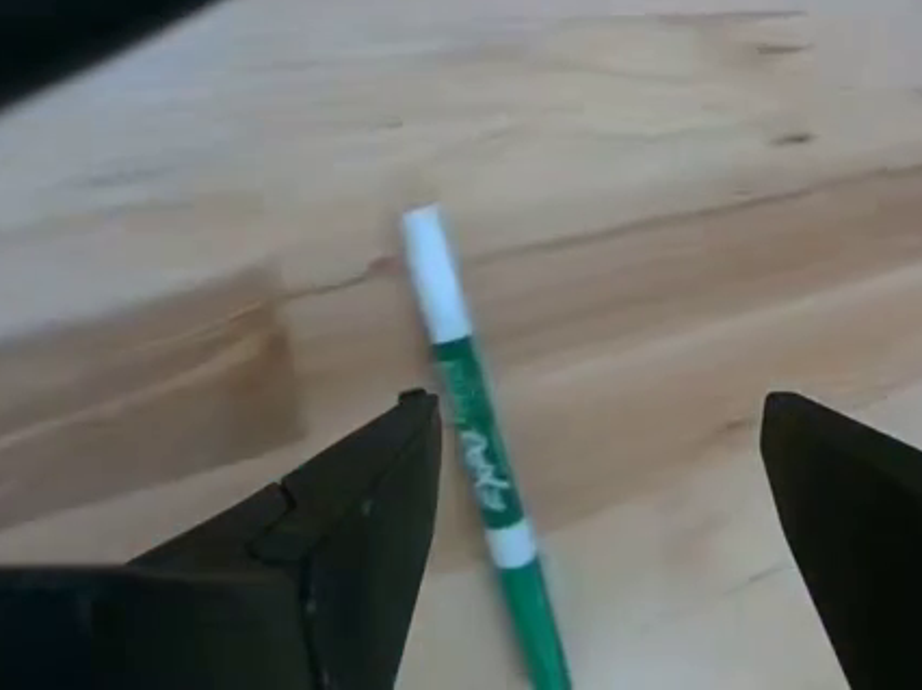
Check the distance from my fingertips to the green marker seen at 470,438. Report lengths in mm. Return JSON.
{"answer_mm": 65}
